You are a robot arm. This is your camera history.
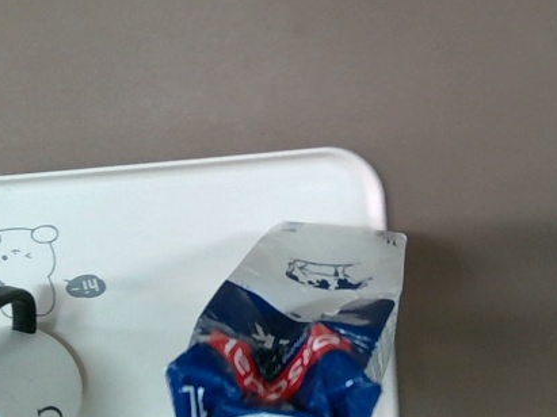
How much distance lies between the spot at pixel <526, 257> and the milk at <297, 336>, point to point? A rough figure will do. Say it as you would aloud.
Ten inches
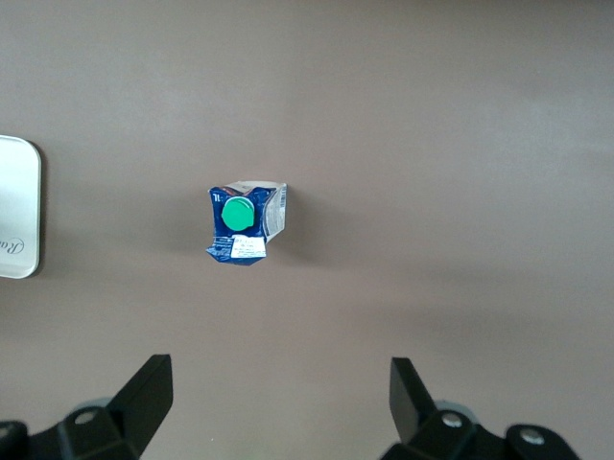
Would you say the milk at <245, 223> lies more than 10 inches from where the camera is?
Yes
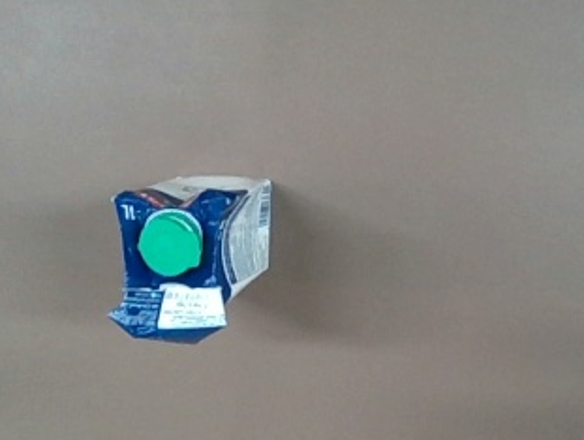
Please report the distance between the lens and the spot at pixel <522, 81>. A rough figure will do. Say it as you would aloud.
Twenty-two inches
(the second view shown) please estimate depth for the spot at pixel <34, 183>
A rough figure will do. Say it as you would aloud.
Twenty-two inches
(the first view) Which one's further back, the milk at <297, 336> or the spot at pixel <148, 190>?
The spot at pixel <148, 190>
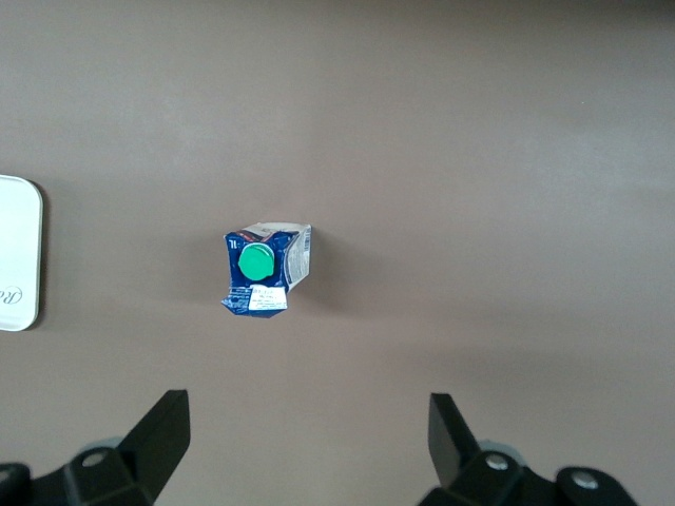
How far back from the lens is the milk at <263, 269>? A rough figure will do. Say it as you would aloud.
Fourteen inches
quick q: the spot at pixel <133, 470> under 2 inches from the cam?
No
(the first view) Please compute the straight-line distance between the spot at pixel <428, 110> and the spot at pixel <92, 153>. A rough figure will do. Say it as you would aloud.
Nine inches
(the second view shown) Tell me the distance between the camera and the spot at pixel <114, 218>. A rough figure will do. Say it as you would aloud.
Twenty-three inches
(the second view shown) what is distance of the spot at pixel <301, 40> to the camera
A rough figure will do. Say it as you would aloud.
Twenty-one inches
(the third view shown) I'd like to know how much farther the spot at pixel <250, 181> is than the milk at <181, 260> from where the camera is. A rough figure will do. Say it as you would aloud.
Seven inches
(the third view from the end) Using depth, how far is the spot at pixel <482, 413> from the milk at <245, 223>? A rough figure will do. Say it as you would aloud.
Twenty-one inches
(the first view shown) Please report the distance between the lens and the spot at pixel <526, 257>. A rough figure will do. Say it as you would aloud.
Thirteen inches
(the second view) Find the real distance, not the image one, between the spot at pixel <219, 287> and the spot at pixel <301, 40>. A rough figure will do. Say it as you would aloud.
Fifteen inches
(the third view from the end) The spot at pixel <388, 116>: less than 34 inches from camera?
Yes
